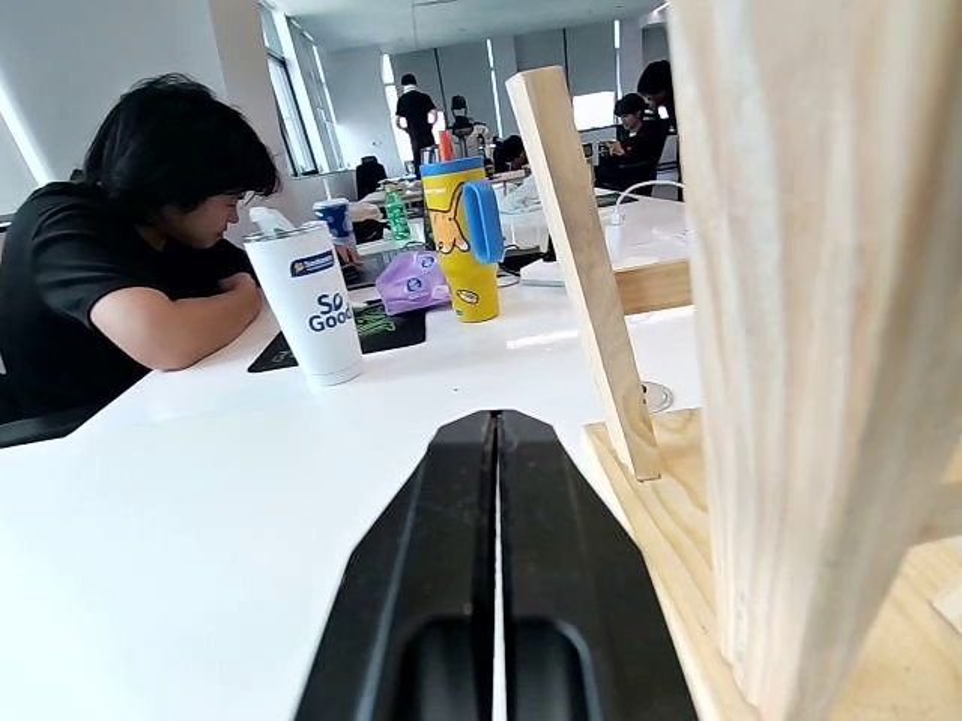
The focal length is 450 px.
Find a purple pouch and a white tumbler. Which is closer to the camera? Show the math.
Purple pouch: pixel (412, 284), depth ≈ 71.5 cm
White tumbler: pixel (295, 262), depth ≈ 45.8 cm
Depths: 45.8 < 71.5
Closer: white tumbler
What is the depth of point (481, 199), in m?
0.545
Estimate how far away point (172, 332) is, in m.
0.647
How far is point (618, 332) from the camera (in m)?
0.221
